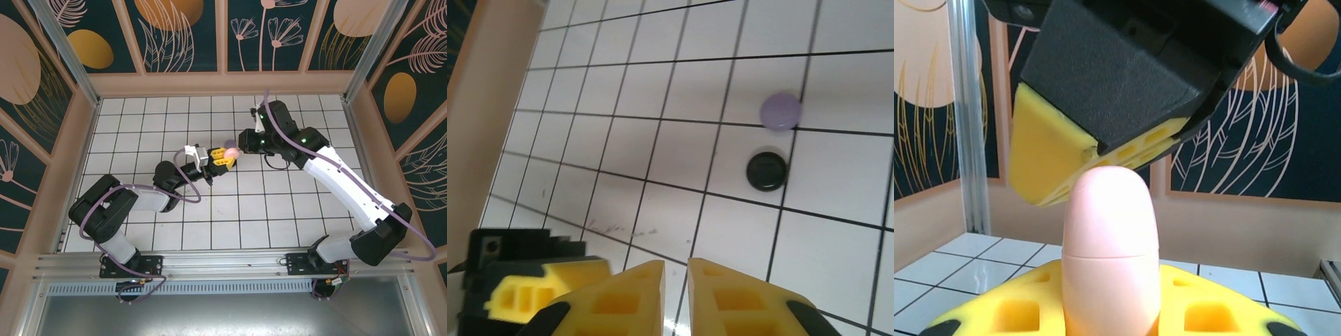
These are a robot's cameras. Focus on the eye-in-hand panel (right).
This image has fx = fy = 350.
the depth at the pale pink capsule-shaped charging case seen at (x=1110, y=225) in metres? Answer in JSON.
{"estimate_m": 0.067}
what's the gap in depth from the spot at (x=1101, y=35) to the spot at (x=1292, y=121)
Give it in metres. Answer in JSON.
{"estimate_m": 0.507}
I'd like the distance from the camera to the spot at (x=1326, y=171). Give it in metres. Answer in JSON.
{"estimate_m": 0.617}
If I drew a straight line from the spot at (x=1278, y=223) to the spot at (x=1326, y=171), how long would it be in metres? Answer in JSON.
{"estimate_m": 0.124}
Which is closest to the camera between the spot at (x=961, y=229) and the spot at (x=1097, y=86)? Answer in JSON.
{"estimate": "spot at (x=1097, y=86)"}
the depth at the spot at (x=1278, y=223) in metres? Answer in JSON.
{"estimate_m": 0.655}
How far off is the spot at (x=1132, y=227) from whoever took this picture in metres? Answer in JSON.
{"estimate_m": 0.068}
